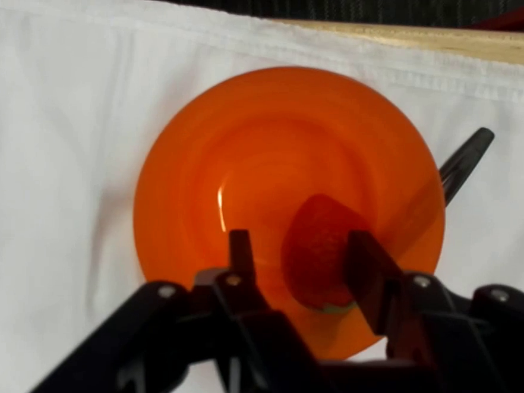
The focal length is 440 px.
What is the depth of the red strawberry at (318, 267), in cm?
18.1
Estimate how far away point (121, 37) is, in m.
0.205
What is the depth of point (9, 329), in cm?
23.6
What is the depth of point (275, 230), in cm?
18.9
